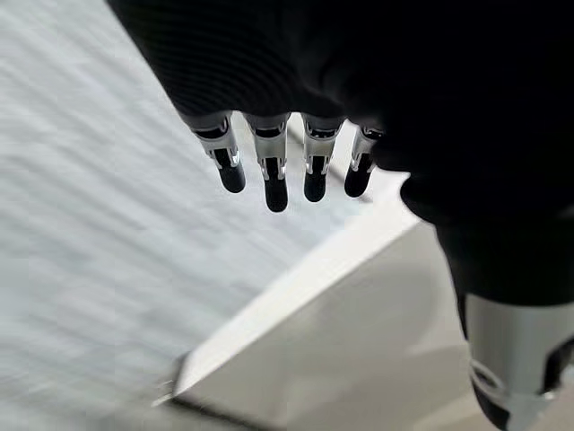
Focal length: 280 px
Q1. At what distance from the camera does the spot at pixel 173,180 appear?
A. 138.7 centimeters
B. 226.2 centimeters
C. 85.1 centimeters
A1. C

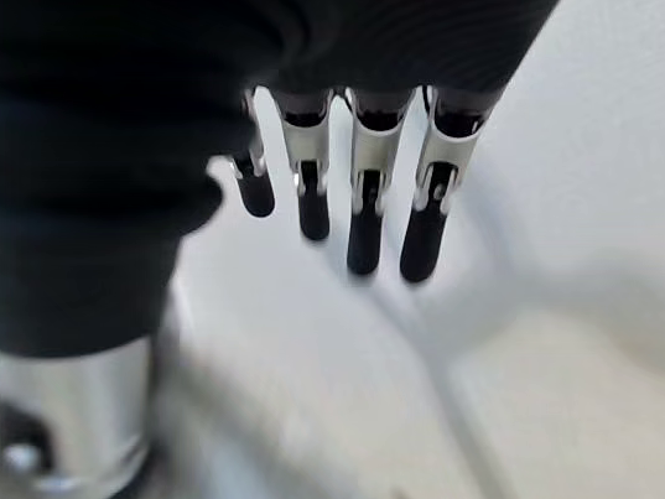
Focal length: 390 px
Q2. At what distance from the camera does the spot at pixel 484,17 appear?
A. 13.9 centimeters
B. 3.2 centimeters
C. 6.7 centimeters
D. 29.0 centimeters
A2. C

